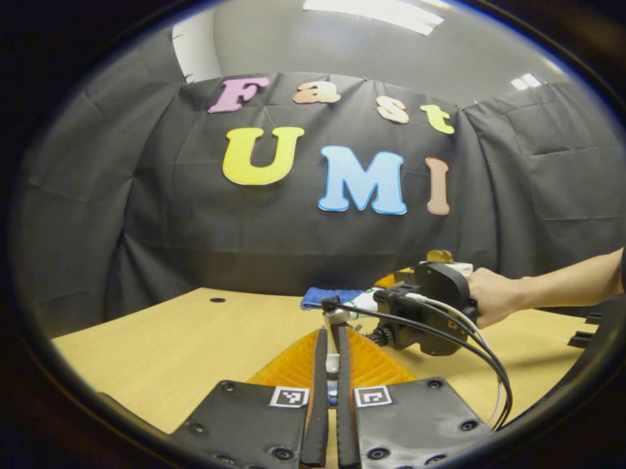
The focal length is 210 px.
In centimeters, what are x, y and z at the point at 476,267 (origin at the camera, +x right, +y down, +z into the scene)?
(79.0, 17.8, 77.1)

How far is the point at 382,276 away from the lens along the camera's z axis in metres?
0.776

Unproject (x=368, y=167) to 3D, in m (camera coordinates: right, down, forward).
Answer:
(0.232, -0.328, 0.819)

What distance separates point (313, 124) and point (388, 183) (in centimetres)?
46.1

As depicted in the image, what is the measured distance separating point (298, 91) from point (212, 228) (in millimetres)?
904

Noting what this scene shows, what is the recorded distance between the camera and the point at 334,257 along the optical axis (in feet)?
2.552

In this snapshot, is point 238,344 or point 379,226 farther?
point 379,226

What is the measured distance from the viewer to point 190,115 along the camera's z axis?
78.7 cm

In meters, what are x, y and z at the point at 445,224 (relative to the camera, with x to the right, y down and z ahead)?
(0.599, -0.057, 0.805)

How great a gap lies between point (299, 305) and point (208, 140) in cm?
90.0

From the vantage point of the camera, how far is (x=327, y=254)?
0.778 m

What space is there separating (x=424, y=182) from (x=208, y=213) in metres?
0.941

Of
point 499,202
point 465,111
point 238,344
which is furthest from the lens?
point 465,111

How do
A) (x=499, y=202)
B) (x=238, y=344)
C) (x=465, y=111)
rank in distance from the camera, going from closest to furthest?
(x=238, y=344)
(x=499, y=202)
(x=465, y=111)

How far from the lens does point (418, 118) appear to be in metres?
0.870

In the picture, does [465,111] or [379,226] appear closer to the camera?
[379,226]

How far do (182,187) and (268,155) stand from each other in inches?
15.94

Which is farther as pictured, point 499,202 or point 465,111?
point 465,111

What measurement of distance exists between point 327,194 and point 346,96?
2.226 ft

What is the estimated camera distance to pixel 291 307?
64.0cm

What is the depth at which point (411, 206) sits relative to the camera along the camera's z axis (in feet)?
2.648

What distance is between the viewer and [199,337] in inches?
13.74

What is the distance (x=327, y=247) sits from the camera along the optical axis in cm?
77.9
